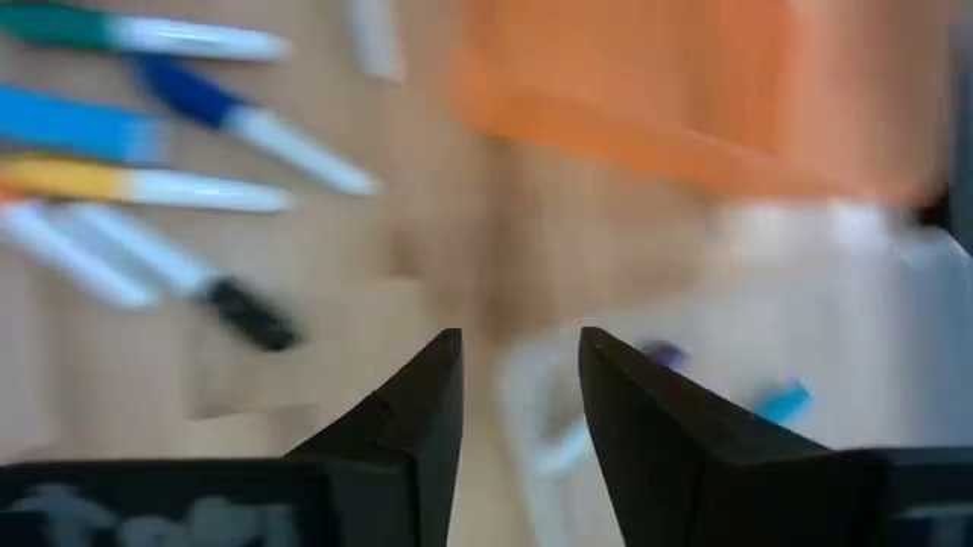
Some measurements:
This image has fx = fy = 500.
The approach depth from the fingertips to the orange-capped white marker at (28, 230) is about 5.9 cm.
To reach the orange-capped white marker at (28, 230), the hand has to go left.
